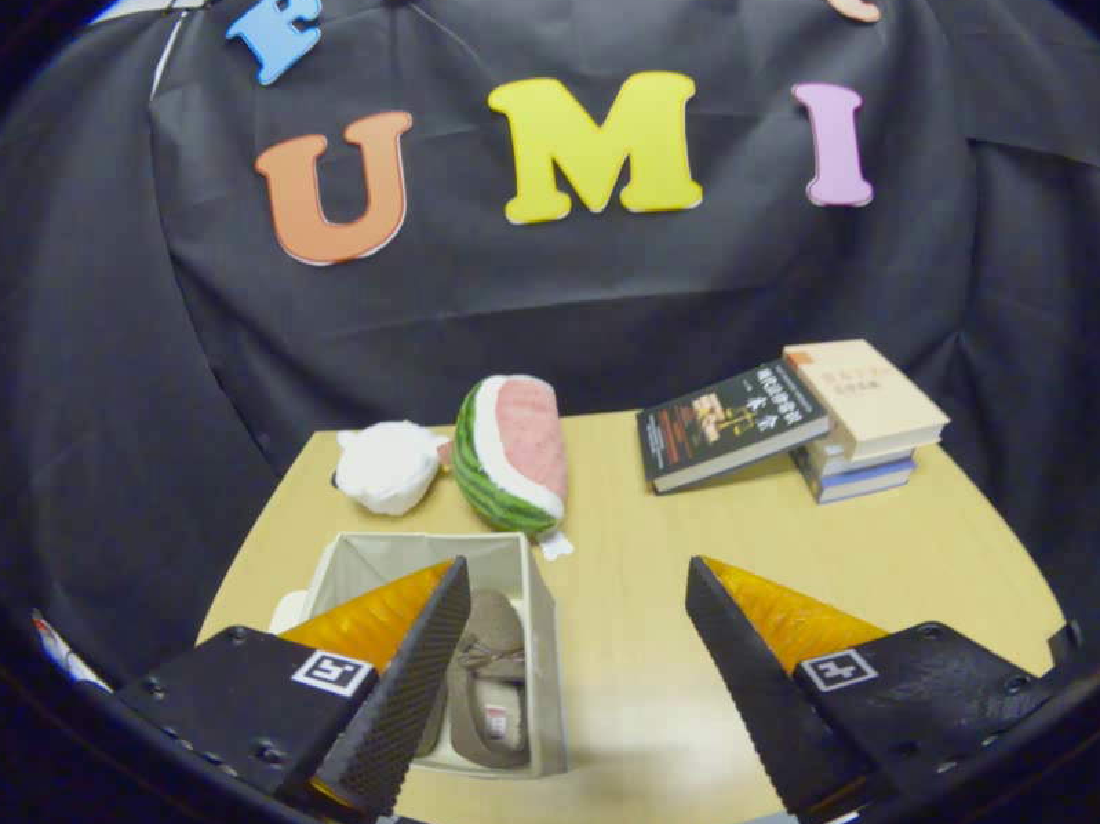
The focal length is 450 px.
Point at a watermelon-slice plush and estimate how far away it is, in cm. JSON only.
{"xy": [507, 452], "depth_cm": 53.3}
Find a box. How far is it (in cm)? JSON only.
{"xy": [367, 560], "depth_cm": 38.3}
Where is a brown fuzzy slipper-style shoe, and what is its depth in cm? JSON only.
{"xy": [484, 680], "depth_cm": 32.8}
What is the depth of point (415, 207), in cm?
72.2
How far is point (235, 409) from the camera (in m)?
0.80
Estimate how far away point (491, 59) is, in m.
0.59
